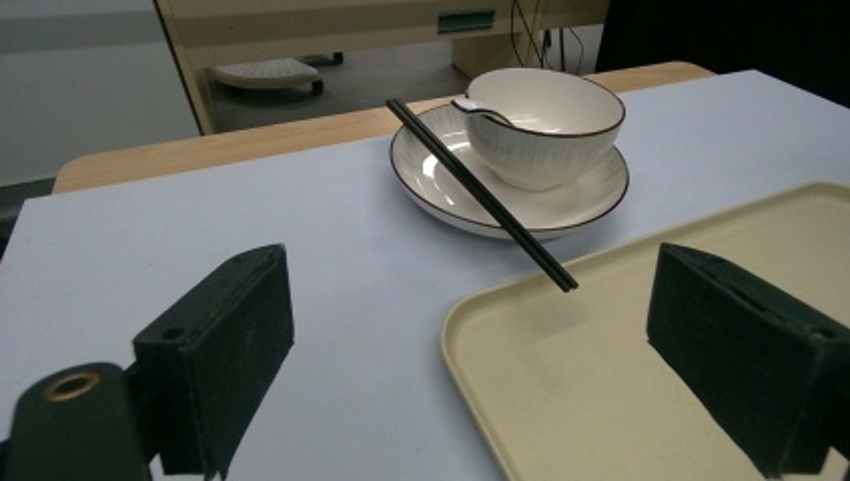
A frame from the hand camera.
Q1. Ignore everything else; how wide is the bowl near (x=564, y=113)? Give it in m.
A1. About 0.100 m, judging by the image.

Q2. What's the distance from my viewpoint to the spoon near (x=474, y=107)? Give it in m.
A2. Roughly 0.268 m from the viewpoint.

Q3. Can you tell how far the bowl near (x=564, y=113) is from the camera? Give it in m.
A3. Estimated at 0.356 m.

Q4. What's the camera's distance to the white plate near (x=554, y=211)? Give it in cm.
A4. It's 32.4 cm away.

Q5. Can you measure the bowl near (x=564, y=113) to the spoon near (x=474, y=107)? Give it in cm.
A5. I get 12.4 cm.

